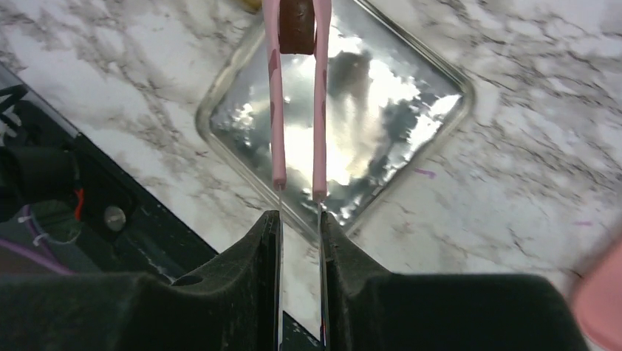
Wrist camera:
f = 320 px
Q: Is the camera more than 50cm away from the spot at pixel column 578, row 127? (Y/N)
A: N
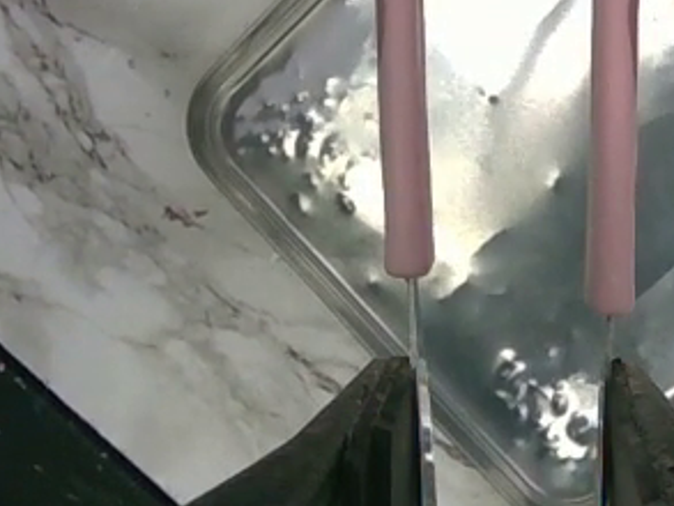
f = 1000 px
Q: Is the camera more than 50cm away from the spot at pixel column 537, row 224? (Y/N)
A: N
